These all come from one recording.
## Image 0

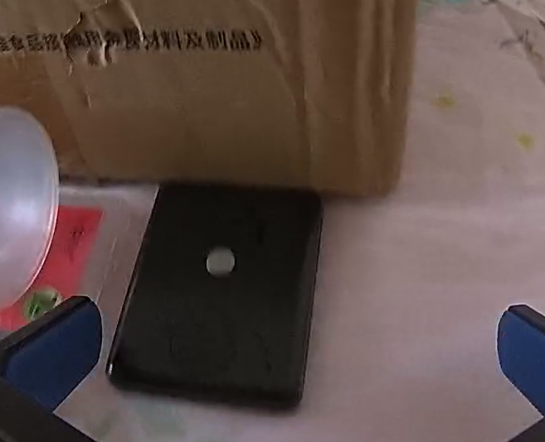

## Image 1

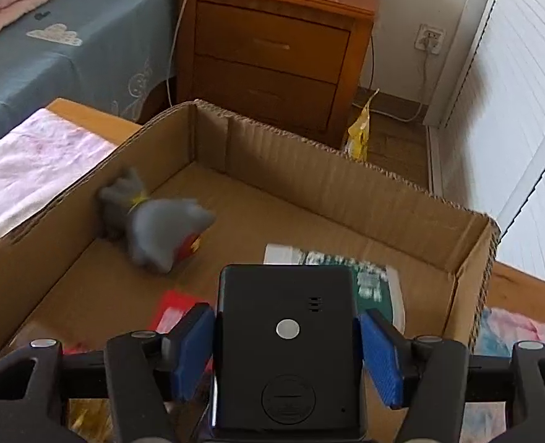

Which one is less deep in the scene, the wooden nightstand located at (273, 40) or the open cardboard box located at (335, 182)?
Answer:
The open cardboard box is closer to the camera.
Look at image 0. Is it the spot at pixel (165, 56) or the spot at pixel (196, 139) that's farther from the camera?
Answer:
Looks like the spot at pixel (196, 139).
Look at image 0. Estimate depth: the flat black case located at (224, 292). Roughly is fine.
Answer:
About 7 in.
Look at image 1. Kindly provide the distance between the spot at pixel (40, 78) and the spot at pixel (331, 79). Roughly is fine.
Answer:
About 27 in, straight-line.
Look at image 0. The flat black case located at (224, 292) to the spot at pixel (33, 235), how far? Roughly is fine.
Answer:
About 2 in.
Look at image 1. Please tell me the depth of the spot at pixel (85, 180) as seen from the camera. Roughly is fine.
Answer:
11 in from the camera.
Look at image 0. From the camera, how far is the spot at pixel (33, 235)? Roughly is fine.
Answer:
Estimated at 6 in.
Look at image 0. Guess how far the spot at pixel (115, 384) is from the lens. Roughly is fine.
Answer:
Approximately 6 in.
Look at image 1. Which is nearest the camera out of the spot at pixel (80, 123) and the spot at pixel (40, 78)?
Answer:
The spot at pixel (80, 123) is closest.
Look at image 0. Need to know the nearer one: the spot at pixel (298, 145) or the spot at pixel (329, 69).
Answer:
Closer: the spot at pixel (329, 69)
